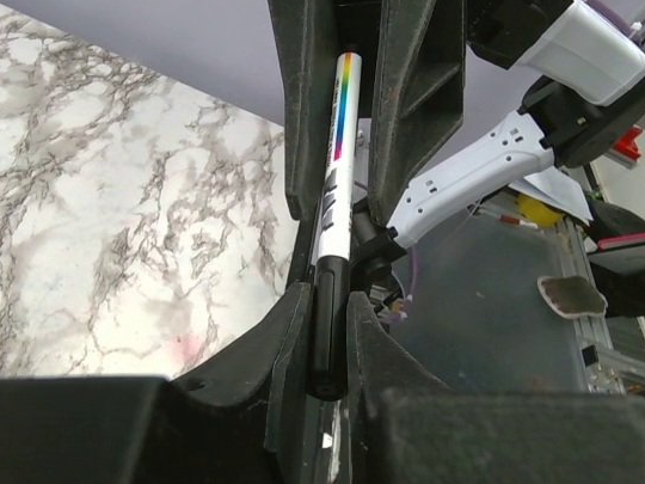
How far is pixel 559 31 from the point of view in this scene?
0.322 metres

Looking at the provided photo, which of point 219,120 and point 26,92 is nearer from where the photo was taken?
point 26,92

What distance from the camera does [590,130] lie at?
1.499ft

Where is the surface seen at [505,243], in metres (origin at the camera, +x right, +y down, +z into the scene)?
(0.346, 0.002, 0.865)

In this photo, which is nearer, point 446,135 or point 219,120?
point 446,135

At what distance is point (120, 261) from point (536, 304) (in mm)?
669

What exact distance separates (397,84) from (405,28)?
0.73 inches

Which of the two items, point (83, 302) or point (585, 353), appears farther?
point (585, 353)

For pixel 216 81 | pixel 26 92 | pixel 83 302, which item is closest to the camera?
pixel 83 302

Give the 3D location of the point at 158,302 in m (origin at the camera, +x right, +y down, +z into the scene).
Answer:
(-0.187, 0.069, 0.541)

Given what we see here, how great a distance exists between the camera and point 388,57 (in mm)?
150

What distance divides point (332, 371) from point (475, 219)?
804mm

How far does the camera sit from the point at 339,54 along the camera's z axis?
19.1 centimetres

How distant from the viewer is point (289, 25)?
0.532 feet

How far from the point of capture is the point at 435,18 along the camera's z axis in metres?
0.172

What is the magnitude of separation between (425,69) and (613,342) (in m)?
0.902

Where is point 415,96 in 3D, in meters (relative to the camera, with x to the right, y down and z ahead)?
(0.034, -0.053, 0.168)

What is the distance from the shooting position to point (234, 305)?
1.892 ft

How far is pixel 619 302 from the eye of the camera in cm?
105.9

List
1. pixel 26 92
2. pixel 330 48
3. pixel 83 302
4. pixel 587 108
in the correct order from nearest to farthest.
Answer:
pixel 330 48
pixel 587 108
pixel 83 302
pixel 26 92

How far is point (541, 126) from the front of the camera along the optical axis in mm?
486

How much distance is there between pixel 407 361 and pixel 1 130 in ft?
2.155

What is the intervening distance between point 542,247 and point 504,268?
0.137 metres
